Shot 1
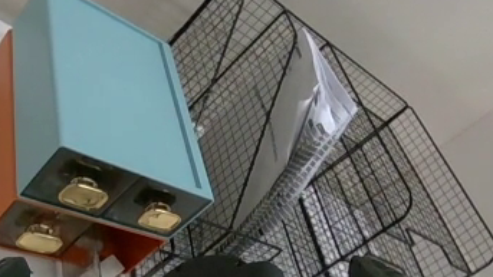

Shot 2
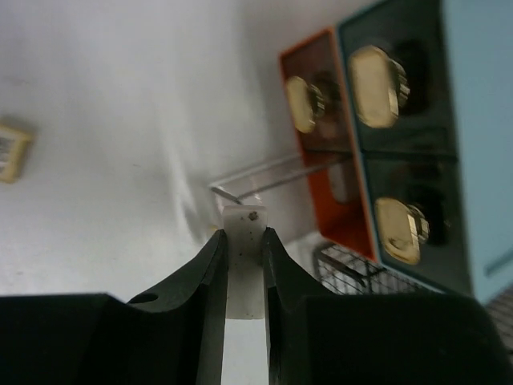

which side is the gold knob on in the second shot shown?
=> Right
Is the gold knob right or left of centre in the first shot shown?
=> Left
